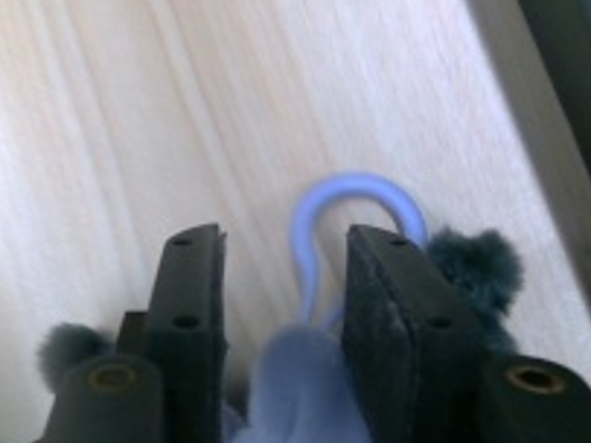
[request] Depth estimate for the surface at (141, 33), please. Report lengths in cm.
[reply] 14.3 centimetres
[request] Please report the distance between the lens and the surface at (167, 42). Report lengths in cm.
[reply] 14.2 centimetres
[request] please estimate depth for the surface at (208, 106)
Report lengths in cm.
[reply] 14.1 centimetres
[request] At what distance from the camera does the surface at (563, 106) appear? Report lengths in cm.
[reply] 13.3 centimetres
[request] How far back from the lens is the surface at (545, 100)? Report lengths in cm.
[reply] 13.4 centimetres
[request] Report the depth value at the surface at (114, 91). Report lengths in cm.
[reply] 14.3 centimetres
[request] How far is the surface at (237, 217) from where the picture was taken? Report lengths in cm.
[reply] 13.9 centimetres
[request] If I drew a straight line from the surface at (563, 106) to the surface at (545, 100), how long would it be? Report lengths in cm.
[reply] 0.3 centimetres
